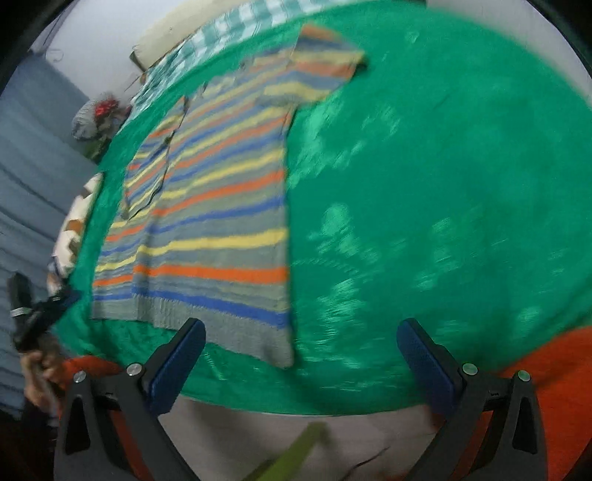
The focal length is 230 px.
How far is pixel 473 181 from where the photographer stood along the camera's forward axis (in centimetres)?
11.6

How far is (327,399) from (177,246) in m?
0.185

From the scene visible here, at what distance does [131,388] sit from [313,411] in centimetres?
12.4

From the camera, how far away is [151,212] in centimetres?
25.1

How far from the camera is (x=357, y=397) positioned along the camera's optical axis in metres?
0.122

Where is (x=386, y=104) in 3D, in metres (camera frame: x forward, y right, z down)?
(0.168, 0.081, -0.139)

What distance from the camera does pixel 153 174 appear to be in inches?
12.08

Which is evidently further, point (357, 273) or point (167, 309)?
point (167, 309)

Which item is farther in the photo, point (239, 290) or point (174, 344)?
point (239, 290)

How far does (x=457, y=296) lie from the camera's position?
10.6 cm

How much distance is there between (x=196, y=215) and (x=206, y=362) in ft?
0.443

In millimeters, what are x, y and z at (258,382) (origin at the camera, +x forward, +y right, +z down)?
(146, -30, 93)

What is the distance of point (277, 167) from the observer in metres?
0.180

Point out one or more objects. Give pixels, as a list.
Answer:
- blue curtain (29,166)

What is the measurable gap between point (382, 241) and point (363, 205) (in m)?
0.027

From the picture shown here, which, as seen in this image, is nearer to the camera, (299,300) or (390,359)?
(390,359)

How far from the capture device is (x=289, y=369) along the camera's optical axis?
138mm

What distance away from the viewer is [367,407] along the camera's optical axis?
120 mm
